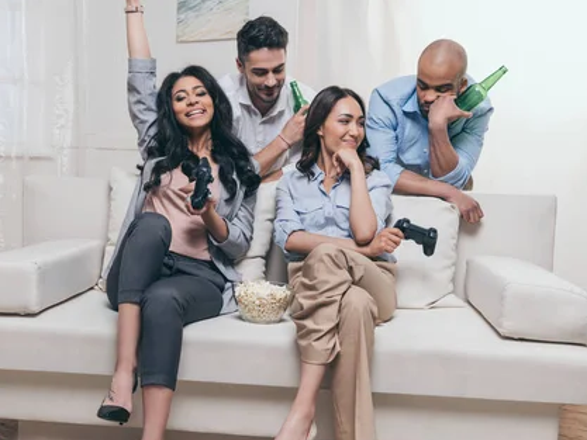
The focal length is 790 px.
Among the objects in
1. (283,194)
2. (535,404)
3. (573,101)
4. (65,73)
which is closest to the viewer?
(535,404)

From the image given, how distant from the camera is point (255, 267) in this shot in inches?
85.8

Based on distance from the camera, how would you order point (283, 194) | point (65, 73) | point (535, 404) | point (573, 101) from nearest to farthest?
1. point (535, 404)
2. point (283, 194)
3. point (573, 101)
4. point (65, 73)

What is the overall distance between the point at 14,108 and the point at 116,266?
178cm

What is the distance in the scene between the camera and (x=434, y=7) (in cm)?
320

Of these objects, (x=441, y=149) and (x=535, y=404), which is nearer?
(x=535, y=404)

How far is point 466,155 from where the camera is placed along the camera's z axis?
246cm

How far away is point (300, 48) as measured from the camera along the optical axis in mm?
3497

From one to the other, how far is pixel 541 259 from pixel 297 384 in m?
0.90

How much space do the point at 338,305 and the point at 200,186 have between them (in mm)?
428

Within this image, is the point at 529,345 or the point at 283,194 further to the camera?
the point at 283,194

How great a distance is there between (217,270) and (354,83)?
61.5 inches

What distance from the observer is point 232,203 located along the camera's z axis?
2.13m

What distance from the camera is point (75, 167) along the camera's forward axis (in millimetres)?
3760

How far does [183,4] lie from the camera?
3811mm

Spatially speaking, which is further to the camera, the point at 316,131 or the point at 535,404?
the point at 316,131

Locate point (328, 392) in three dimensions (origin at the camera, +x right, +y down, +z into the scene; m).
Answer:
(0.08, 0.40, 1.82)

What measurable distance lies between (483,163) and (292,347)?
5.44ft

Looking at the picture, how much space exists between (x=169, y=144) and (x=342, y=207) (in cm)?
50

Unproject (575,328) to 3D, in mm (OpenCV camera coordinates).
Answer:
(632, 244, 1789)

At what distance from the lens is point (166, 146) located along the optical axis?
7.03 feet

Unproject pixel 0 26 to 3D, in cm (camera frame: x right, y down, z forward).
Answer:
(-125, -83, 336)

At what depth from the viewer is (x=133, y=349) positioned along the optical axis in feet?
5.73
